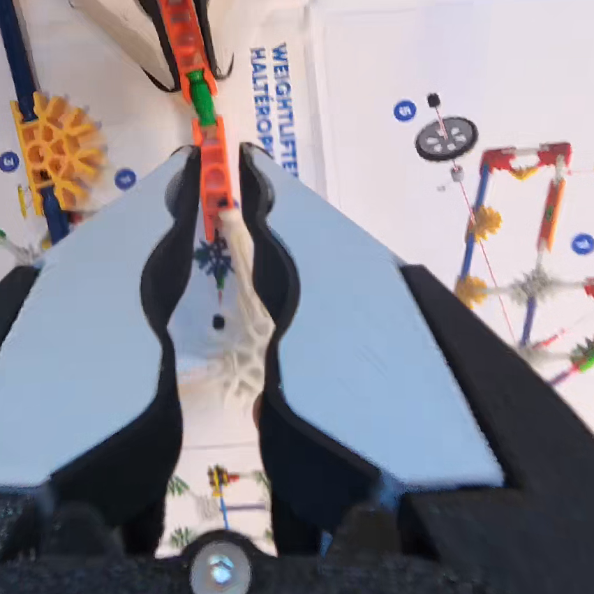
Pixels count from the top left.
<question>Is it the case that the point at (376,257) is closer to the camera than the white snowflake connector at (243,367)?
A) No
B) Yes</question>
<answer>B</answer>
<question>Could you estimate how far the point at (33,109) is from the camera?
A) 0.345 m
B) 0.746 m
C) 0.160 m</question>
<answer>C</answer>
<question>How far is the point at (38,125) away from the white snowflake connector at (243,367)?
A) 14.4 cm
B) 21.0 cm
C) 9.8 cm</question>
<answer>C</answer>
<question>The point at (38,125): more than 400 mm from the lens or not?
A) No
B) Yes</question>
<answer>A</answer>
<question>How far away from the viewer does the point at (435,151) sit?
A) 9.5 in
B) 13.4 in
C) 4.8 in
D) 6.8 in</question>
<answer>D</answer>
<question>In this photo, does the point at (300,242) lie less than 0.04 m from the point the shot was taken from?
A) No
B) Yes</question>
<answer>A</answer>
